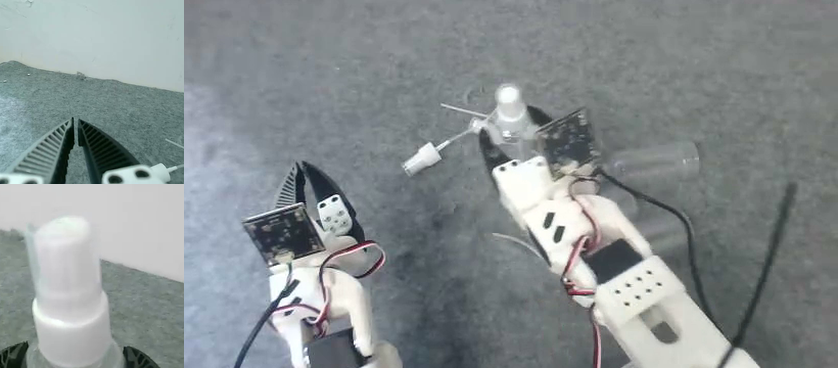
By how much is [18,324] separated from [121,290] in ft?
0.424

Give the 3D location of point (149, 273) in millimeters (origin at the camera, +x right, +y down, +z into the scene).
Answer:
(74, -3, 384)

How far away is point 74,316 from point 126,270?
0.957 feet

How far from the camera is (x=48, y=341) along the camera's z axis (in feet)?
0.337

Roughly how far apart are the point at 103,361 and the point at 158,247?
276mm

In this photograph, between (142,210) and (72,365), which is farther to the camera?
(142,210)

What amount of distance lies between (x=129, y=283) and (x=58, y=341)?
267 millimetres

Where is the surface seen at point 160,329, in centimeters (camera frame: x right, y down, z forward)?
(7.0, 5.6, 30.6)

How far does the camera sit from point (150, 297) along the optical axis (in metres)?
0.344

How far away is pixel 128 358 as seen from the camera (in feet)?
0.372

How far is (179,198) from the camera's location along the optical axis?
1.091 feet

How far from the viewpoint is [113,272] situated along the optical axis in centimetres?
37.8

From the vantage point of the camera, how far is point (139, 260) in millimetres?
386

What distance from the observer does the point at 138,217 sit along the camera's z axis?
14.12 inches

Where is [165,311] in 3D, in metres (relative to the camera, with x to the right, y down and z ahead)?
(0.081, 0.040, 0.328)

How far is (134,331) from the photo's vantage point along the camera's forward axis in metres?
0.302

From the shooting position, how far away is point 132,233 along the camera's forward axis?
14.57 inches

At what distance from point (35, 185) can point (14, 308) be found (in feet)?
0.606
